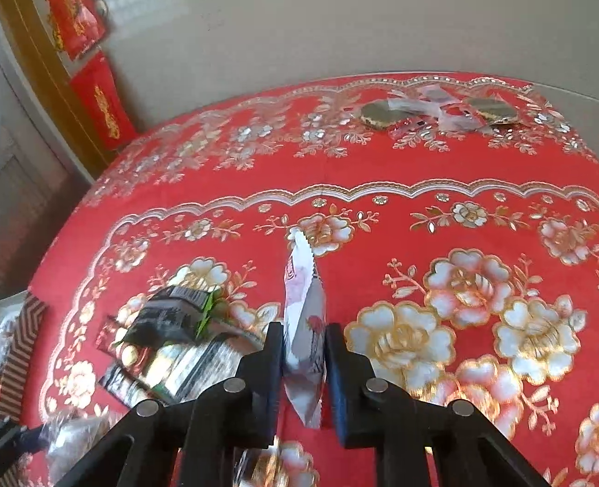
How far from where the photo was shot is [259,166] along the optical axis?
0.977ft

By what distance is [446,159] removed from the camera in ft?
0.754

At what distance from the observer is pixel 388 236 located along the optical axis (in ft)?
0.639

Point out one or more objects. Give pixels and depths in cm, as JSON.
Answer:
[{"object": "red tablecloth", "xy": [537, 185], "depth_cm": 18.3}, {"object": "small white sachet", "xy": [306, 328], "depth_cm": 9.9}]

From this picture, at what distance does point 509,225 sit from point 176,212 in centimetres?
31.3

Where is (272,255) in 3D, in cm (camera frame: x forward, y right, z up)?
(21.2, -2.1, -0.9)

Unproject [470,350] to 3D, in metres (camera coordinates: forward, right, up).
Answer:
(0.129, 0.095, -0.057)

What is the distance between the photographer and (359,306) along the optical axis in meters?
0.167

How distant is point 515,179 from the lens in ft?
0.637

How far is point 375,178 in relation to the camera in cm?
23.7

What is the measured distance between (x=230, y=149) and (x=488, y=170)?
0.295 meters

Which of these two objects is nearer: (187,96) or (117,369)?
(117,369)

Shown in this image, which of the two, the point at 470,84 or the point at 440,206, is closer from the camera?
the point at 440,206

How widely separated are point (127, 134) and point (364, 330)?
27.56 inches

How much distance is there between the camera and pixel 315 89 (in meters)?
0.411

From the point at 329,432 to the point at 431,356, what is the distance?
0.227 ft

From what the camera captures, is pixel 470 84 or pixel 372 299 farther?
pixel 470 84

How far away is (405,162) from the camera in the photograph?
24.0cm
